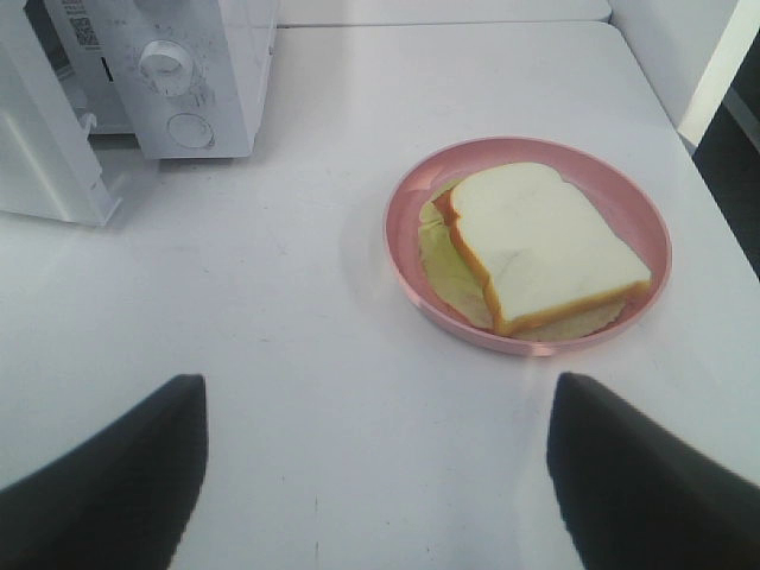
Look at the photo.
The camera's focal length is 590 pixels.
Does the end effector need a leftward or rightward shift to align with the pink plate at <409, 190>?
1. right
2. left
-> 1
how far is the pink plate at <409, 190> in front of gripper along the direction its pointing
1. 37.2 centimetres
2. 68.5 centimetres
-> 1
